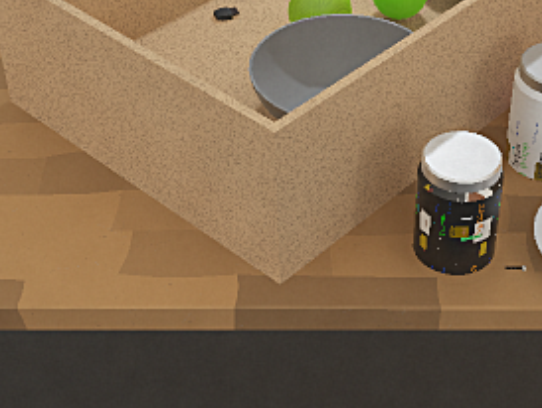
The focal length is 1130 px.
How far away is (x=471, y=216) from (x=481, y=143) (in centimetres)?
6.5

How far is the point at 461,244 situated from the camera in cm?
96.8

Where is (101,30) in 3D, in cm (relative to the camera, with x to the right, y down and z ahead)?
(-15.0, -15.4, 100.5)

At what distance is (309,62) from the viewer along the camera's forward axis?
121.3 centimetres

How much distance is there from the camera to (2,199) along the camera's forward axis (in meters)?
1.100

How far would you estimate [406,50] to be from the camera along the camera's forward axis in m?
0.976

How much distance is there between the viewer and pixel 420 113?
1046 mm

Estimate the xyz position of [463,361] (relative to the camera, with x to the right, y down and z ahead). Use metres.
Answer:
(0.316, 0.258, 1.854)

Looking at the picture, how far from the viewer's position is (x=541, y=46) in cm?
105.6

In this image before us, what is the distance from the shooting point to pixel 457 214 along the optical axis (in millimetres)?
946

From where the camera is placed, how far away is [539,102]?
3.366 feet
